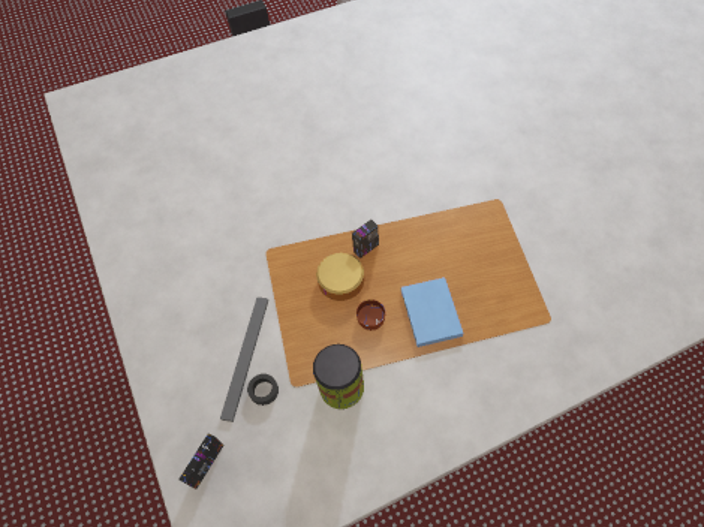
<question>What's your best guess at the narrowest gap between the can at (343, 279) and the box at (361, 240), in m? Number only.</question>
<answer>0.015</answer>
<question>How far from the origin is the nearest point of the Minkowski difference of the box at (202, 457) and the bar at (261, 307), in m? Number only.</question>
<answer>0.035</answer>
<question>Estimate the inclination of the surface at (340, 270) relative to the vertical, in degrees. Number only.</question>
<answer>90</answer>
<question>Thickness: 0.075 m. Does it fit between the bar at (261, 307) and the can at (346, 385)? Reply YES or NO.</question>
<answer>YES</answer>
